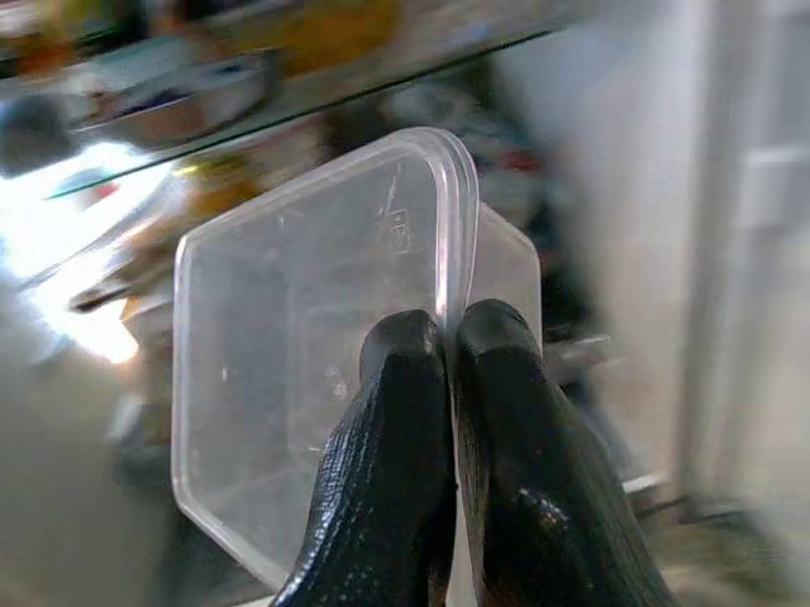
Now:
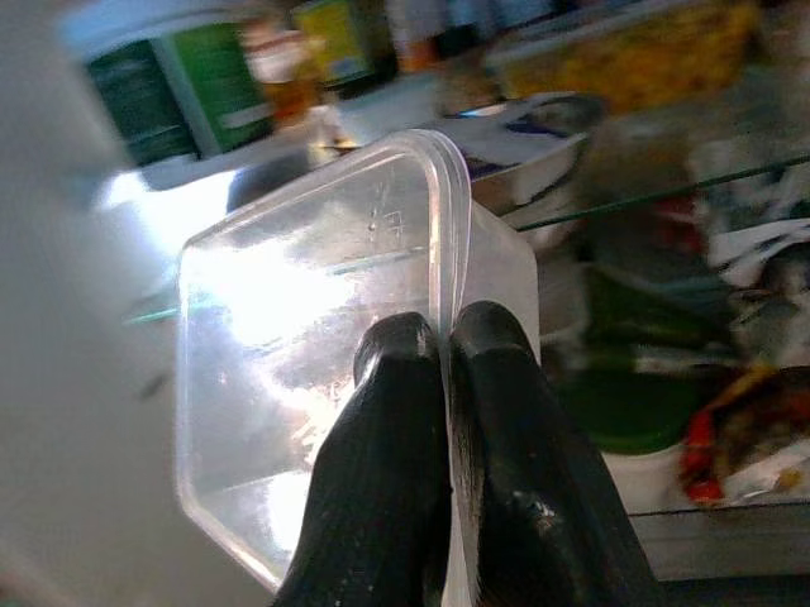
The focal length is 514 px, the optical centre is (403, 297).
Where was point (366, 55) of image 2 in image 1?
[110, 14]
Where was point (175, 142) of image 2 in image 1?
out of view
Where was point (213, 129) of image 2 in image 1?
out of view
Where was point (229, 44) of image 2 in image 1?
out of view
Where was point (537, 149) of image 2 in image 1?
[233, 78]
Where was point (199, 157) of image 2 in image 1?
out of view
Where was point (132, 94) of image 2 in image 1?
out of view
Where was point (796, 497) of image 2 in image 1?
hidden
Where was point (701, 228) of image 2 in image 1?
hidden
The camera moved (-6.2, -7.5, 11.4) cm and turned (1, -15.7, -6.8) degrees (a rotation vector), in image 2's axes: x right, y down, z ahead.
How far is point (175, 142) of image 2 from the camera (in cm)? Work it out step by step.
Same point in image 1: out of view, so can't triangulate
Estimated depth ≈ 26.1 cm
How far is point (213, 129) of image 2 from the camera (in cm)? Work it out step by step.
Same point in image 1: out of view, so can't triangulate
Estimated depth ≈ 26.4 cm
